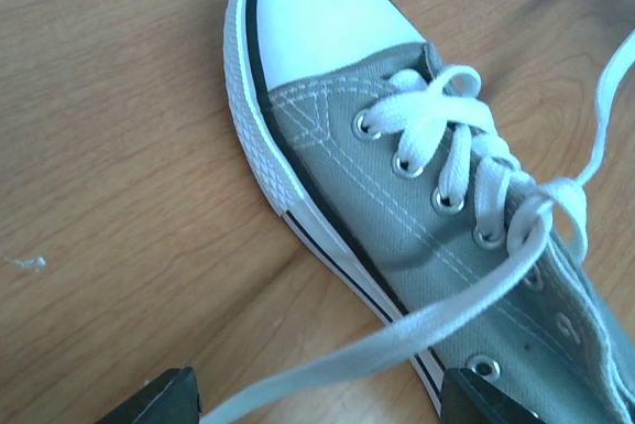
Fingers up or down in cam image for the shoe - up
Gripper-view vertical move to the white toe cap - up
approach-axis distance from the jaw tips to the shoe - 5.8 cm
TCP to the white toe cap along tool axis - 8.3 cm
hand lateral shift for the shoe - right by 1.6 cm
